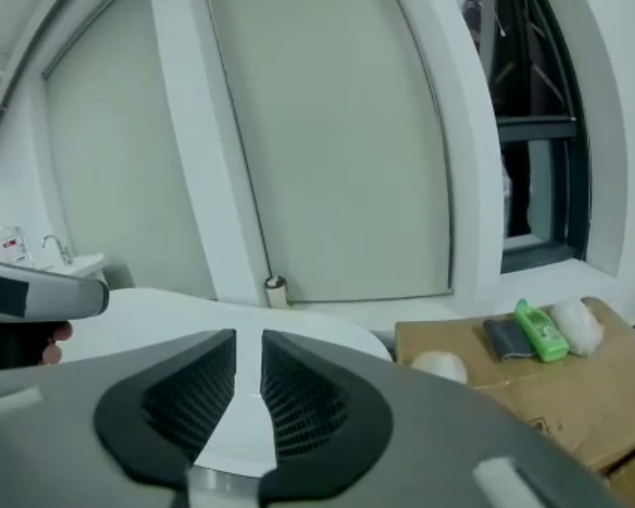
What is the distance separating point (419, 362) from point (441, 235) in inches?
22.60

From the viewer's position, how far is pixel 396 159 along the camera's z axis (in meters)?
0.835

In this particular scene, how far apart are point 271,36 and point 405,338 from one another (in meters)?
1.221

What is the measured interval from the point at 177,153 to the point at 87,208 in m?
1.060

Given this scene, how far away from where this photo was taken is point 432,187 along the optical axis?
855mm

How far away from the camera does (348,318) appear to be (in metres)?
0.980

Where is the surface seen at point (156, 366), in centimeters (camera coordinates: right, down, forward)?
(-5.4, 4.2, 6.3)

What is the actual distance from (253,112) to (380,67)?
549 millimetres

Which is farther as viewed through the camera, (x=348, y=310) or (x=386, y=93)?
(x=348, y=310)

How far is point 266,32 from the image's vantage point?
68.3 centimetres

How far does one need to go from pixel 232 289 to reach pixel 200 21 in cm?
122.4

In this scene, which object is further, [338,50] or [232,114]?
[232,114]

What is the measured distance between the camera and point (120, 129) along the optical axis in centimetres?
86.9

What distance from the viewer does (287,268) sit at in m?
1.068

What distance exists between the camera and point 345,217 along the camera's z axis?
0.944m

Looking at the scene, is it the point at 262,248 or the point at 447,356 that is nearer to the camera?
the point at 447,356

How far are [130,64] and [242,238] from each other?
1253mm

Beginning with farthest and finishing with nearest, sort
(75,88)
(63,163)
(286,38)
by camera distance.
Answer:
(63,163) → (75,88) → (286,38)

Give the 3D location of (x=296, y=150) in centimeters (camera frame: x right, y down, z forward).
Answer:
(-7.2, -42.5, 86.9)

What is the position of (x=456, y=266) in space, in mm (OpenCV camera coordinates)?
(578, 61, 925)

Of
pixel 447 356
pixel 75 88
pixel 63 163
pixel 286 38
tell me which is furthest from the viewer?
pixel 63 163

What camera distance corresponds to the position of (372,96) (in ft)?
2.491

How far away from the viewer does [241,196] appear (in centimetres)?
85.8
